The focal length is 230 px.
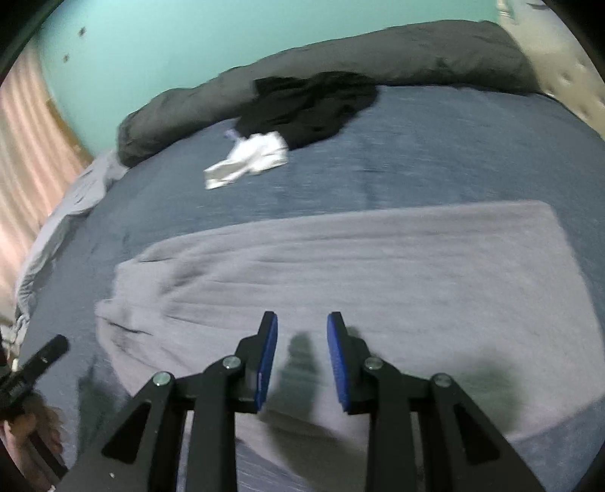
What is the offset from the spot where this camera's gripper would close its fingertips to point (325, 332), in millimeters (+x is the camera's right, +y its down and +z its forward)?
(13, 9, 14)

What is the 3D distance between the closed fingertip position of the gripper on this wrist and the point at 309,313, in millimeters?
26

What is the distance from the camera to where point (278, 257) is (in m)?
0.19

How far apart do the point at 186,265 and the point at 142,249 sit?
20.3 cm

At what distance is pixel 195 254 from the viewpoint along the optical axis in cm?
20.4

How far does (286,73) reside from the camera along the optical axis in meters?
0.55

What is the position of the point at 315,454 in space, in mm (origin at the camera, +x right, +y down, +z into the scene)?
(7, 100, 89)

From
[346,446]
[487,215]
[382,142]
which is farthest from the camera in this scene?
[382,142]

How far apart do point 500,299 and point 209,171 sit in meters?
0.42

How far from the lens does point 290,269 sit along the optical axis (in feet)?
0.61

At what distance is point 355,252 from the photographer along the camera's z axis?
0.18 meters

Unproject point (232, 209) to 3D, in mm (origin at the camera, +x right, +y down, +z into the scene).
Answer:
(-97, -71, 309)

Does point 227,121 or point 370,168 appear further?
point 227,121

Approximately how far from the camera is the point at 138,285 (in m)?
0.20

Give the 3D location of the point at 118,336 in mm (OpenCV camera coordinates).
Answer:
(-200, 82, 185)

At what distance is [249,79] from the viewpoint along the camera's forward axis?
0.59 m

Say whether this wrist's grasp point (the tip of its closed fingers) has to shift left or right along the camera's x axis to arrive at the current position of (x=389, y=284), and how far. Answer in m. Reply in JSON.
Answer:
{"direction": "right", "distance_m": 0.059}

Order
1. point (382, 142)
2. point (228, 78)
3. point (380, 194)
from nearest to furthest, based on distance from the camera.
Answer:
point (380, 194), point (382, 142), point (228, 78)

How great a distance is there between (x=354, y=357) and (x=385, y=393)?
0.02 meters

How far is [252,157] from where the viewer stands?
37.7cm

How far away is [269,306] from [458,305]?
137 mm

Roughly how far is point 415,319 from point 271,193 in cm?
24.7

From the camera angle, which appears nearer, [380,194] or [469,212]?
[469,212]

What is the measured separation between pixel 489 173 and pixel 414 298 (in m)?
0.24

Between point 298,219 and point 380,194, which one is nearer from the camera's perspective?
point 298,219

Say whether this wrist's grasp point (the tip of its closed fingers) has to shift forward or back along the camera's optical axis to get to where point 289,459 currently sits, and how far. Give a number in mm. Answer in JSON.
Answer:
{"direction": "back", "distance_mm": 38}

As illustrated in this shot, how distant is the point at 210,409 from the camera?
0.175ft
